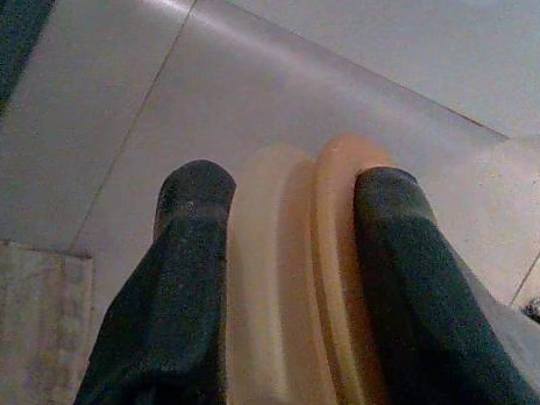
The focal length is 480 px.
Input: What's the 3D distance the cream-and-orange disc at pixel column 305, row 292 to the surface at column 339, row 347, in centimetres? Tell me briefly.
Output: The distance is about 0.9 centimeters.
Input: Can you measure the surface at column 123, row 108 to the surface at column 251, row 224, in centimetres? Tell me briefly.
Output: ~67.1 centimeters
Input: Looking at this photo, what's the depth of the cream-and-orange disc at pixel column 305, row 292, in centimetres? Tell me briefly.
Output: It's about 7.2 centimeters away.
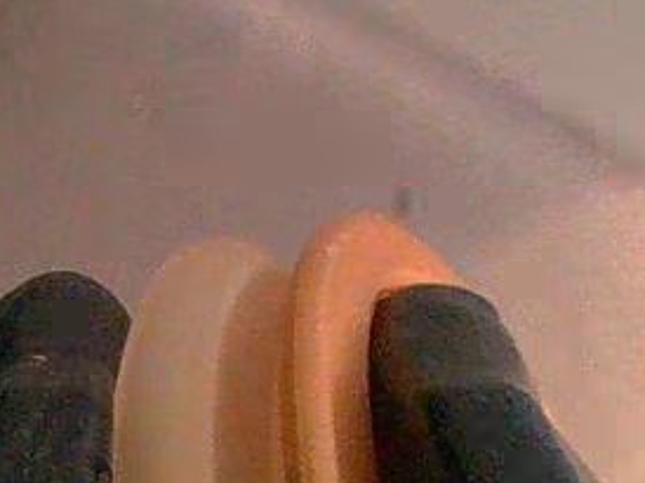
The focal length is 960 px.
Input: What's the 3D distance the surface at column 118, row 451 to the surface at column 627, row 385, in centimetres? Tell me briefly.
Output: The distance is about 67.8 centimeters.
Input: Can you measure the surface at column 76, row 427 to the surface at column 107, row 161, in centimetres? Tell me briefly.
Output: ~65.9 centimeters
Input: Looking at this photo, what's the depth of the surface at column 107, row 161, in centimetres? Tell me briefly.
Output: It's about 70.9 centimeters away.
